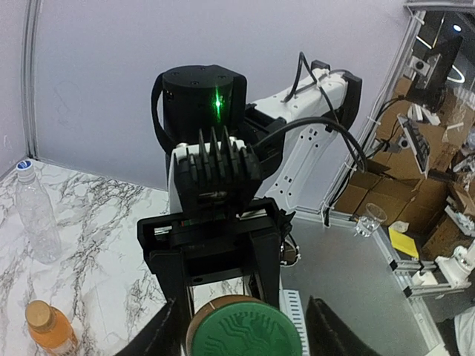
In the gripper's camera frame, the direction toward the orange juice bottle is down.
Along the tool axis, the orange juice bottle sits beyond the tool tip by 56 mm.
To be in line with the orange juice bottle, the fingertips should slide 243 mm left.
